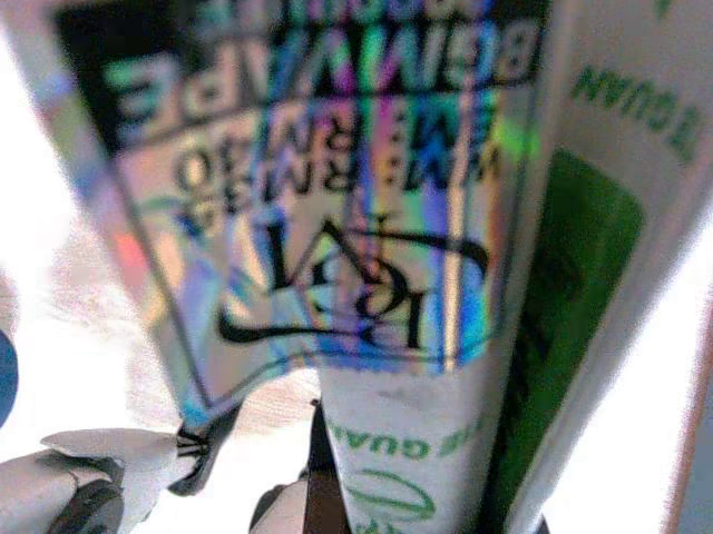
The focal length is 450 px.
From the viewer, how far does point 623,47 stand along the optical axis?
0.198ft

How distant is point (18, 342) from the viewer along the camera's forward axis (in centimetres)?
65.4

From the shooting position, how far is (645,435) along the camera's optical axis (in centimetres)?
56.8

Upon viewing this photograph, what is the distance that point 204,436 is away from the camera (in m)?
0.61

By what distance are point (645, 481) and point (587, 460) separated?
0.244 ft

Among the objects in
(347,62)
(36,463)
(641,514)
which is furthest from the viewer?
(641,514)

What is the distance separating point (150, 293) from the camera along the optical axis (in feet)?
0.19

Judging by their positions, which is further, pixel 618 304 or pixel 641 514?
pixel 641 514

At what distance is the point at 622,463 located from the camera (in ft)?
1.85

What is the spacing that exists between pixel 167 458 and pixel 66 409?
0.27 metres

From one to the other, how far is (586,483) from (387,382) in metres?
0.62

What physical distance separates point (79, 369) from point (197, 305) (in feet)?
2.33

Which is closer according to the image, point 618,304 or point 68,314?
point 618,304

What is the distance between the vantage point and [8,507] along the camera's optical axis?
1.023 ft

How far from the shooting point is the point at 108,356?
0.64 meters

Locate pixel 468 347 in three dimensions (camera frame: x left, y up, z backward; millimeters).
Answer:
(-18, -14, -70)

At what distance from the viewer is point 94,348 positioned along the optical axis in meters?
0.65

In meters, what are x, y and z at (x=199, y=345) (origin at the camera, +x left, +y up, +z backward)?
(0.023, -0.012, -0.065)

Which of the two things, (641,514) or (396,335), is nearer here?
(396,335)

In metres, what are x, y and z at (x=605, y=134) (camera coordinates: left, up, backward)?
(-0.036, 0.018, -0.064)

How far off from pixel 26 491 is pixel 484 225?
1.331 ft

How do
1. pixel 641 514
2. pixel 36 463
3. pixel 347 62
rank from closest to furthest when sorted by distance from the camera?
pixel 347 62 → pixel 36 463 → pixel 641 514

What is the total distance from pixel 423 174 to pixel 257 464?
63.2 cm
